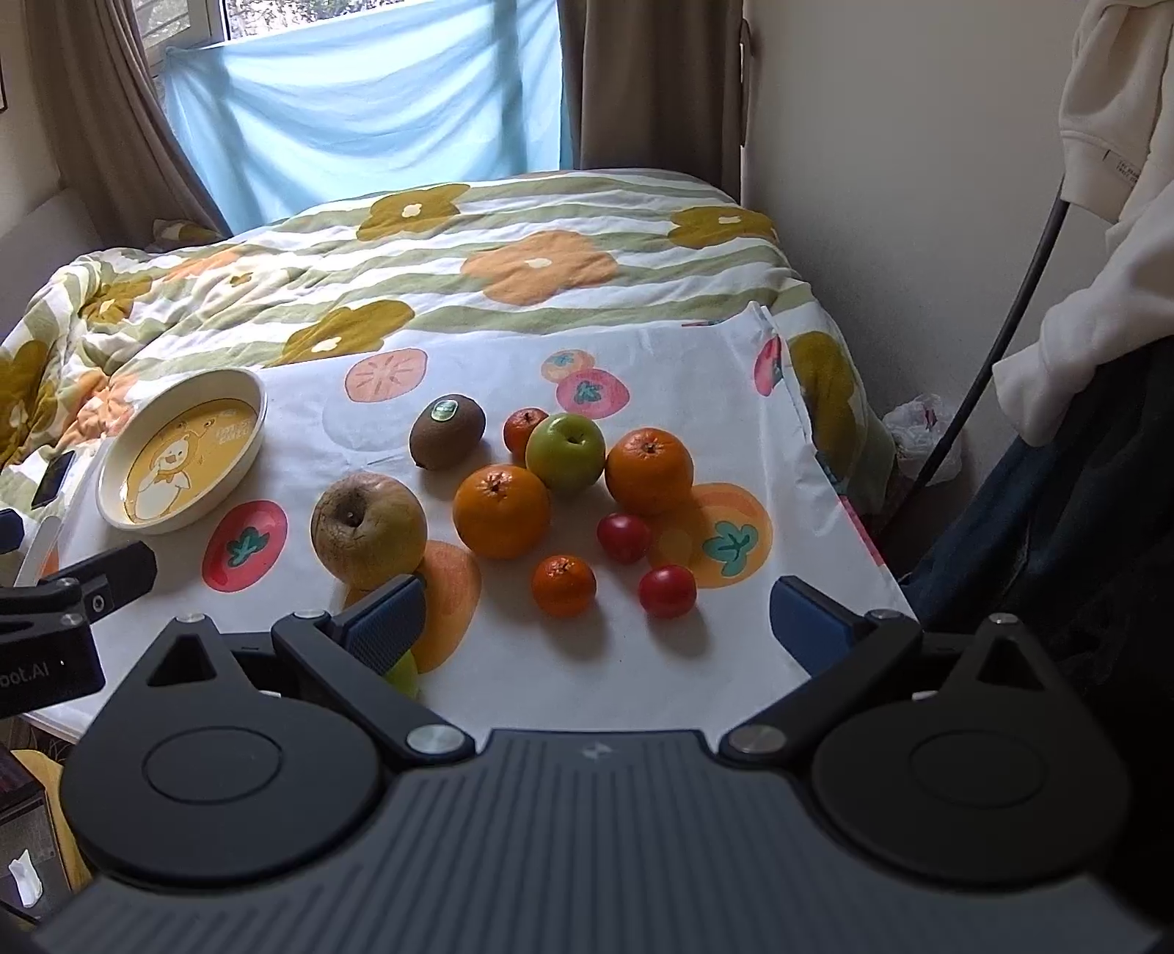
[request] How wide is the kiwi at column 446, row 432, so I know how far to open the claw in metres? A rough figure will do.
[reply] Approx. 0.06 meters.
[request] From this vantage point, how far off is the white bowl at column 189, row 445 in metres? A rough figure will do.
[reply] Approx. 0.41 meters.
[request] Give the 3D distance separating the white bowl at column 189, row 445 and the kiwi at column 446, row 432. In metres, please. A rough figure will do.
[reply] Approx. 0.27 meters.
